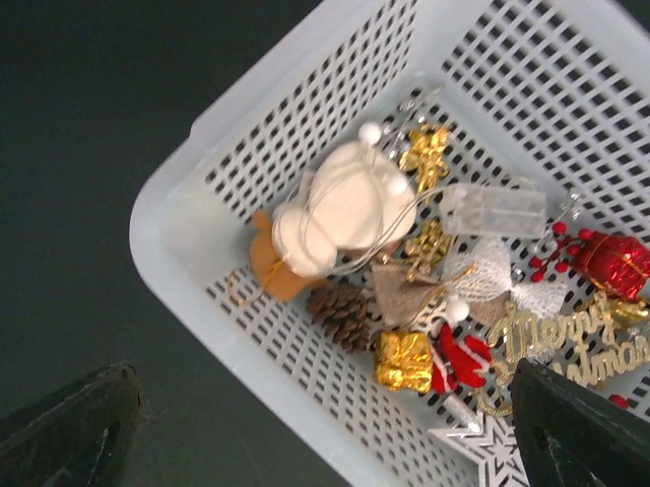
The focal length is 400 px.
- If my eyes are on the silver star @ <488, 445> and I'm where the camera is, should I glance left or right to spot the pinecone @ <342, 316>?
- Left.
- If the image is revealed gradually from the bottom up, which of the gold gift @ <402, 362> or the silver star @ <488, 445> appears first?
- The silver star.
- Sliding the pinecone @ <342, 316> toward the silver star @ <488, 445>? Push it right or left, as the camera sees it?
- Right.
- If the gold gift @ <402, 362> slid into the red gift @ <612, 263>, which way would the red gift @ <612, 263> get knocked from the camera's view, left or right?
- Right.
